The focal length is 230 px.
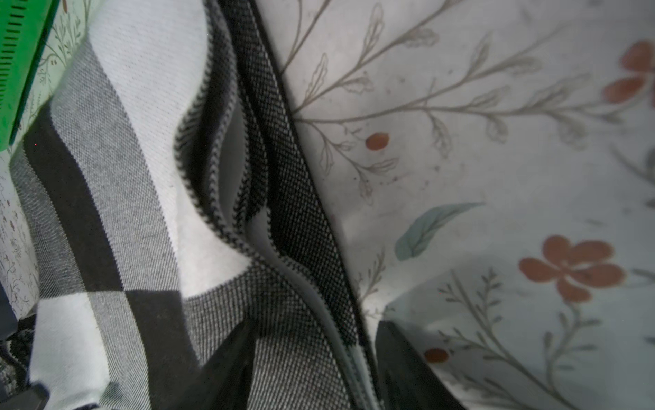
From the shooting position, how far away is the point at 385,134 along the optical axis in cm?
8.8

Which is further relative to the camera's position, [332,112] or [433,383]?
[332,112]

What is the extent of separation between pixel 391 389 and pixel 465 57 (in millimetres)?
107

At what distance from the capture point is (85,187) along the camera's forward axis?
15.4cm

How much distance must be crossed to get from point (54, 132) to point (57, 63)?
0.092 meters

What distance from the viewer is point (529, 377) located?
3.25 inches

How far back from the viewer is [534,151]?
7.1cm

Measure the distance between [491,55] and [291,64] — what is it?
7.1cm

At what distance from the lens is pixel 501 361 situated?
0.085 m

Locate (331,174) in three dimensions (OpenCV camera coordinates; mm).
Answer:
(1, -12, 100)

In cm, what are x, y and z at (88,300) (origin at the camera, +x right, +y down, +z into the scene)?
(-20.9, 7.8, 19.6)

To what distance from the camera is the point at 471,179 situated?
79 millimetres

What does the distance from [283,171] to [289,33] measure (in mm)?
54

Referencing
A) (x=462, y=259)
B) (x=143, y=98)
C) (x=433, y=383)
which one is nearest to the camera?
(x=433, y=383)

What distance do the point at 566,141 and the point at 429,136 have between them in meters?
0.035

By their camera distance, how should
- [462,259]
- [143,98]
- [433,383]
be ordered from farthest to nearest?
[143,98] → [462,259] → [433,383]

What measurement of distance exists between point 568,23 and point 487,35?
0.058ft

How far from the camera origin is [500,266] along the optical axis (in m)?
0.080

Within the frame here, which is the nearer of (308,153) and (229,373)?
(229,373)

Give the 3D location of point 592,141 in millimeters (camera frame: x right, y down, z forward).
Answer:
(72, -16, 66)

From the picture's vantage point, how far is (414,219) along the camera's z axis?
3.51 inches

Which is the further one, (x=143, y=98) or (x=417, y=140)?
(x=143, y=98)

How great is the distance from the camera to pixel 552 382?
0.080 m
